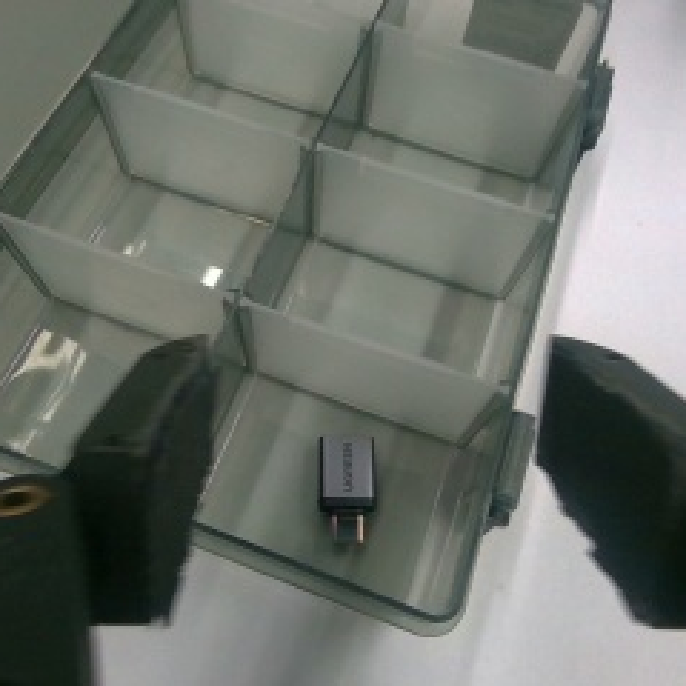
Operator: If you measured the small adapter at pixel (x=347, y=450) with a tape, what would you get along its longest side?
[A] 52 mm
[B] 26 mm
Robot: [B]
Operator: Find the true width of the small adapter at pixel (x=347, y=450).
Robot: 14 mm
